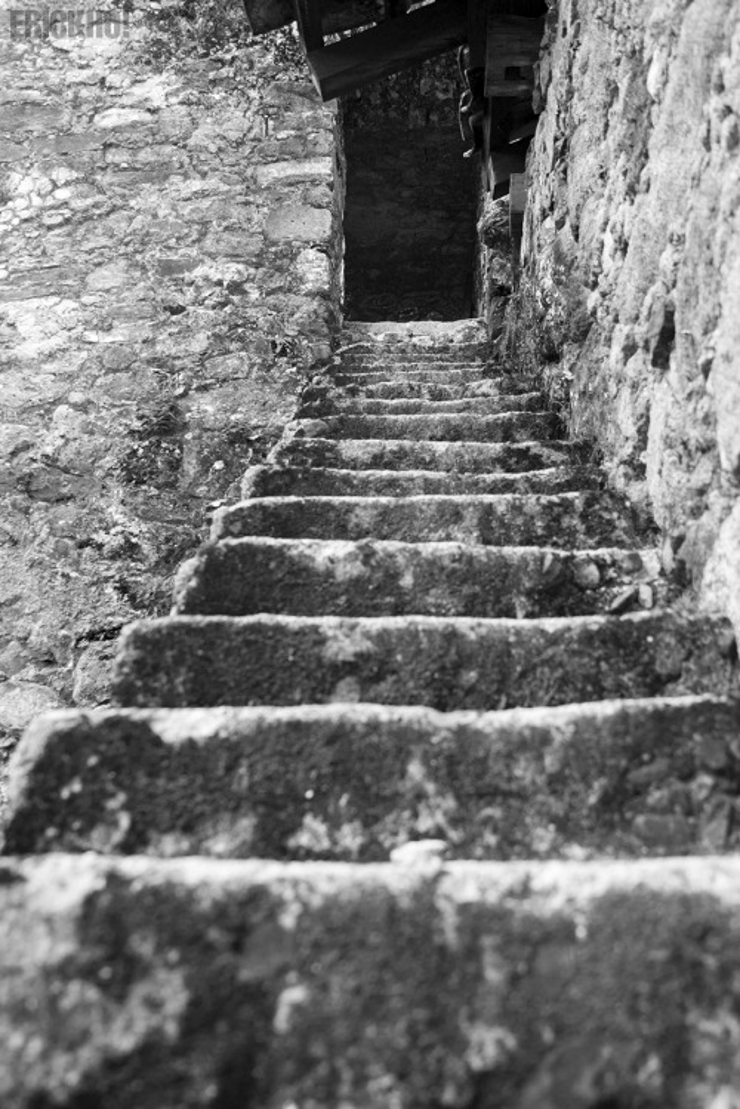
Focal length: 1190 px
Measure longest side of the mossy stone step at (409, 578).
A. 1.2 ft
B. 1.6 ft
C. 2.3 ft
D. 3.2 ft
=> D. 3.2 ft
What's the real length of the stone step at (422, 661), longest dimension?
A. 5.9 ft
B. 3.7 ft
=> B. 3.7 ft
For this image, determine the depth of the stone step at (422, 661).
A. 15.5 ft
B. 7.2 ft
C. 3.4 ft
D. 1.6 ft
=> B. 7.2 ft
I need the actual distance from the mossy stone step at (409, 578) to the stone step at (422, 661), not the on-screen one.
A. 0.4 ft
B. 0.9 ft
=> B. 0.9 ft
